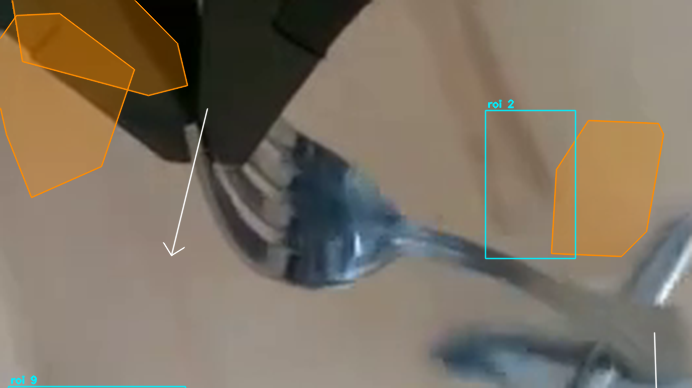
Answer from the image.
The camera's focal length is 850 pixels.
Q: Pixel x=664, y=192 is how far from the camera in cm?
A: About 24.7 cm.
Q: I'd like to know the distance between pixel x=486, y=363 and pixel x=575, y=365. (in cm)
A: About 2.4 cm.
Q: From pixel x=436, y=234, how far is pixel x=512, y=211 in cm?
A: About 2.2 cm.
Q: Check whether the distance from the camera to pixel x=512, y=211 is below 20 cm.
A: No.
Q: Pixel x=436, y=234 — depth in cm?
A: About 24.5 cm.
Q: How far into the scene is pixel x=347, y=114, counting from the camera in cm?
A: About 25.0 cm.
